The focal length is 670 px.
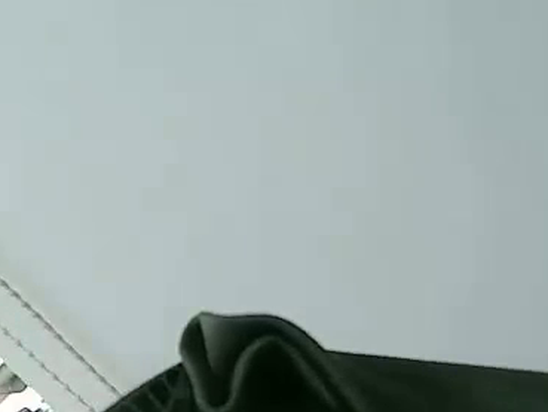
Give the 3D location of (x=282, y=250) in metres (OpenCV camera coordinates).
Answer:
(0.007, 0.034, 0.509)

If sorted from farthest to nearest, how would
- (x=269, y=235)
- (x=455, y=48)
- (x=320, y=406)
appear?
(x=269, y=235) → (x=455, y=48) → (x=320, y=406)

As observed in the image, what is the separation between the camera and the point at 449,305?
1.663 ft

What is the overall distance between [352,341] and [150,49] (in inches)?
10.44

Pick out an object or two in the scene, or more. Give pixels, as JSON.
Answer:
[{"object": "shirt", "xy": [244, 365]}]

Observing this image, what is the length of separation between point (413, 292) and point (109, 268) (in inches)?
9.49

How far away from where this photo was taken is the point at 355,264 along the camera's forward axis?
1.656ft

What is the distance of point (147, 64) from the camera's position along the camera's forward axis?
0.486 m

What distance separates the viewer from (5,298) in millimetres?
543

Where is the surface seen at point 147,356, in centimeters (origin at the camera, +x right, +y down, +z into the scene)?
(-10.6, 12.5, 55.0)

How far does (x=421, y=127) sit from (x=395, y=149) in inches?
0.89

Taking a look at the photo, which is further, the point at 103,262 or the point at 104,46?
the point at 103,262

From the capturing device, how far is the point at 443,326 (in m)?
0.512

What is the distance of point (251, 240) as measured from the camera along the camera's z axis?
510 mm

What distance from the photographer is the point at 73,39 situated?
48.7 cm

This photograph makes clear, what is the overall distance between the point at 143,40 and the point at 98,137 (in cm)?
7.9

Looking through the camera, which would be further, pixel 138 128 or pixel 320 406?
pixel 138 128

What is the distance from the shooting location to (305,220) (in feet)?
1.643
